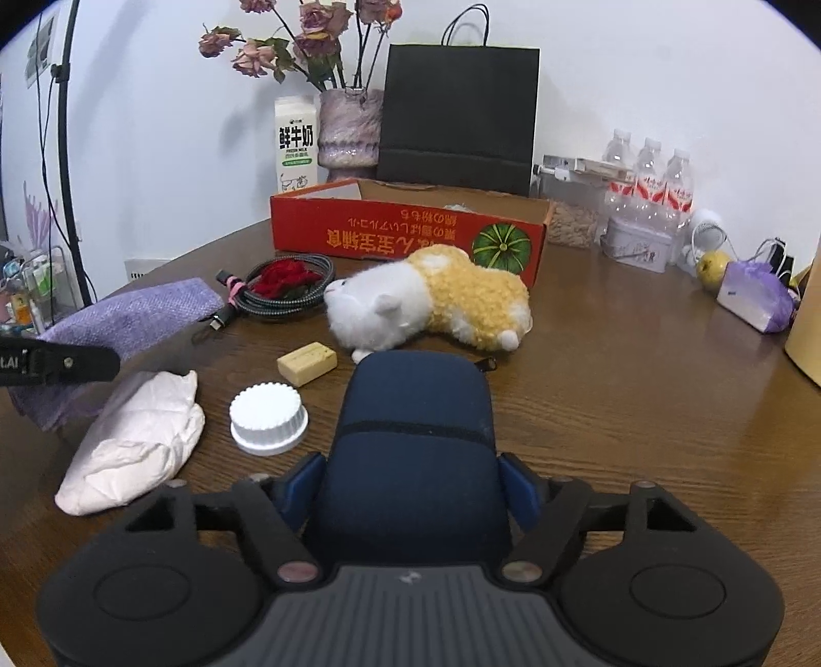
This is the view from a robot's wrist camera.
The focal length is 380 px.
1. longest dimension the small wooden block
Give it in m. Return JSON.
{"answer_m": 0.03}
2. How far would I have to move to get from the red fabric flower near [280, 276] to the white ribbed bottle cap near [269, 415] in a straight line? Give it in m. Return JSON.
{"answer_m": 0.15}
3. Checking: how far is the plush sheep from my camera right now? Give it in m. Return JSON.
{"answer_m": 0.24}
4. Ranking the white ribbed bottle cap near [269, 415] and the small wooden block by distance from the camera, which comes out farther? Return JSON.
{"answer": "small wooden block"}
